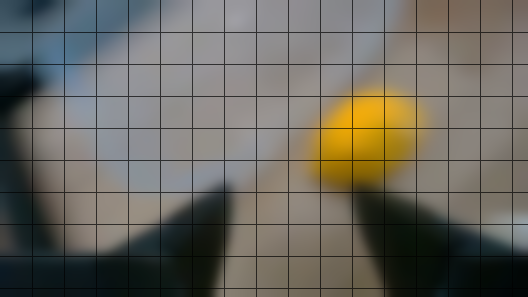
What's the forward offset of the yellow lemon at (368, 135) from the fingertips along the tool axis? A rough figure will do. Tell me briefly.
Looks like 41 millimeters.
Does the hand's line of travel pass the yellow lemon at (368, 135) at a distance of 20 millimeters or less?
nope
